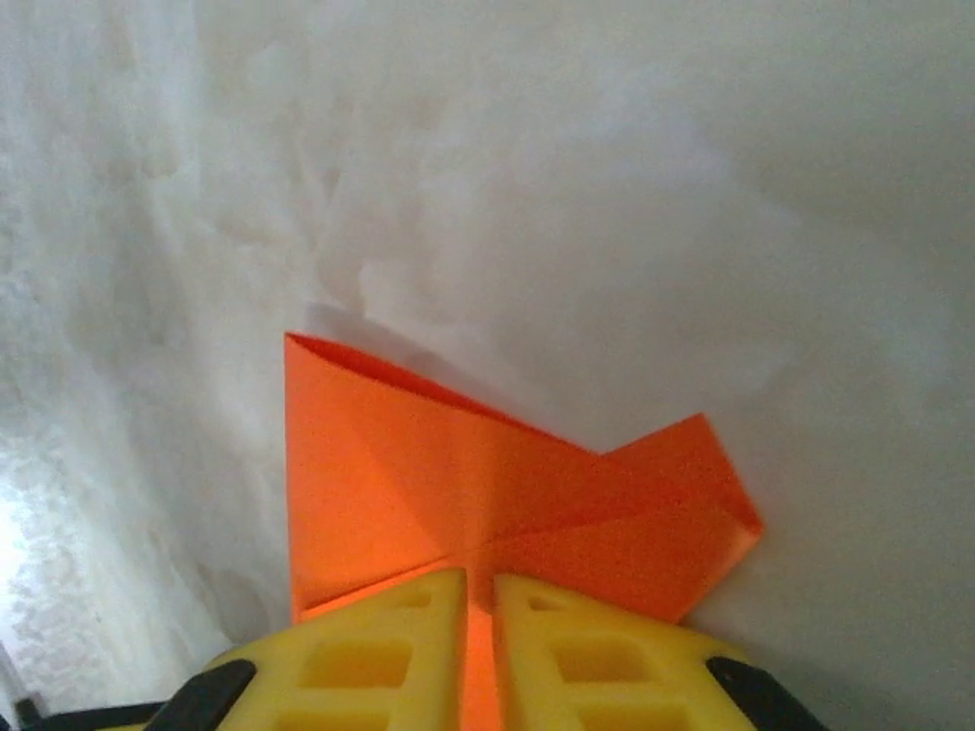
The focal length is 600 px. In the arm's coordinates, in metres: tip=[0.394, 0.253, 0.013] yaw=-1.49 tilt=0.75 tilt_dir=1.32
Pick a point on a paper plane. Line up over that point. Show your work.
Paper plane: at (457, 472)
Spot straight below the gripper: (491, 598)
Offset right in the image ≈ -0.004 m
Offset up in the image ≈ 0.019 m
Image right, in the arm's axes = (cos(yaw), sin(yaw)) = (cos(-1.49), sin(-1.49)) = (0.081, -0.997)
Image up, in the arm's axes = (-sin(yaw), cos(yaw)) = (0.997, 0.081)
Move = offset right × image right + offset up × image up = -0.004 × (0.081, -0.997) + 0.019 × (0.997, 0.081) = (0.019, 0.006) m
New position = tip + move = (0.394, 0.253) + (0.019, 0.006) = (0.413, 0.259) m
Length of the move = √(0.019² + 0.006²) = 0.01992 m
Lined up already (within 0.02 m)? 0.01992 < 0.02, so yes
